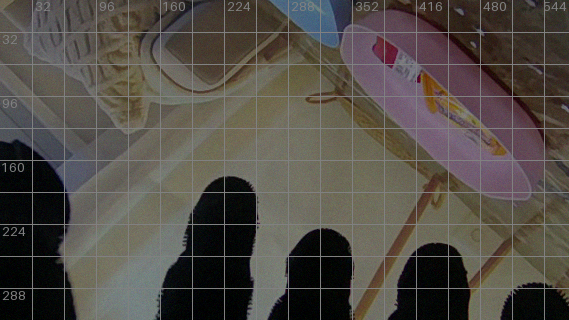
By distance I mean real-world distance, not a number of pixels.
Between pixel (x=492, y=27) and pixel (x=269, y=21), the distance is 44 centimeters.
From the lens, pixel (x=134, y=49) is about 60 centimeters away.
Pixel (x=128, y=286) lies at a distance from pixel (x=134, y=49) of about 27 centimeters.
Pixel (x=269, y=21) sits 62 centimeters from the camera.
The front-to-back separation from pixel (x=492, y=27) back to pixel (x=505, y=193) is 9 centimeters.
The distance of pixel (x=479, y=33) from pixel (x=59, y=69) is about 50 centimeters.
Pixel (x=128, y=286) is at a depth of 56 centimeters.
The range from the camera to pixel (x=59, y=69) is 59 centimeters.
